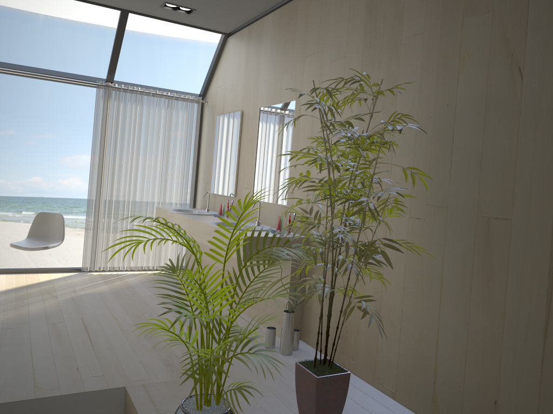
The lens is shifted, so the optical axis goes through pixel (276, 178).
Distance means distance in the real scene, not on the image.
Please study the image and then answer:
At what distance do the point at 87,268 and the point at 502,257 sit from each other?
4.34m

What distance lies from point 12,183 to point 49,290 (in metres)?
11.1

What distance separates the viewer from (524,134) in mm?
2118

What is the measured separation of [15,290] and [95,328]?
1.34 meters

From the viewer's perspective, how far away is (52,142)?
14.4 metres

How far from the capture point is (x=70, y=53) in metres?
14.5

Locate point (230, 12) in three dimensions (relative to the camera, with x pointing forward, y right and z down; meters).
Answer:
(4.59, -0.44, -1.60)

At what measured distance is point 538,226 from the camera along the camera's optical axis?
6.66 ft

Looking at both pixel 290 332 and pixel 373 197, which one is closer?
pixel 373 197

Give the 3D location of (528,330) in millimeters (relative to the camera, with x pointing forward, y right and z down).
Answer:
(2034, 1074, 647)

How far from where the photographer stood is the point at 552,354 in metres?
1.94

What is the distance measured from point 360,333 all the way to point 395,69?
1643 millimetres

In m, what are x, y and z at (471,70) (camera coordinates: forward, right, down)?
(2.39, 0.98, -0.54)

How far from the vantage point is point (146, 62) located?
15222mm

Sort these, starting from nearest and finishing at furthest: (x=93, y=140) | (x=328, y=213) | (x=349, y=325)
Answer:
(x=349, y=325) → (x=328, y=213) → (x=93, y=140)

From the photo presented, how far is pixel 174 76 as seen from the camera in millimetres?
15434

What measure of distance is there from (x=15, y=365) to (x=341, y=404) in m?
1.86

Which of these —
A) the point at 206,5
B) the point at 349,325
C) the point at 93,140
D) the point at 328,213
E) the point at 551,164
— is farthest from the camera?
the point at 93,140

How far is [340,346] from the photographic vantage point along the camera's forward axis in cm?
315

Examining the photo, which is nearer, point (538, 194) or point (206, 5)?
point (538, 194)

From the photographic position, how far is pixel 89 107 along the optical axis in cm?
1472

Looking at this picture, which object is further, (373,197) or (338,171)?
(338,171)

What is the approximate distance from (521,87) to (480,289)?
95 cm
